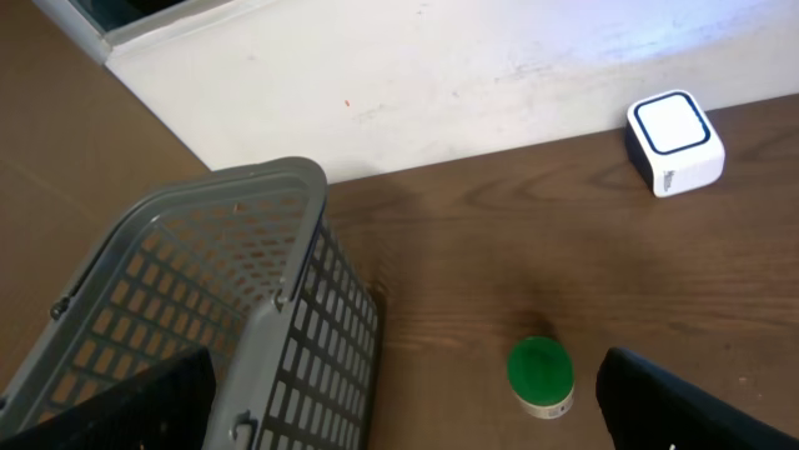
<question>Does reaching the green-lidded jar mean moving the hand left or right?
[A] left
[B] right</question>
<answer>B</answer>
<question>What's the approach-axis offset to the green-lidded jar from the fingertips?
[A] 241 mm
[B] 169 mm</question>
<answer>A</answer>
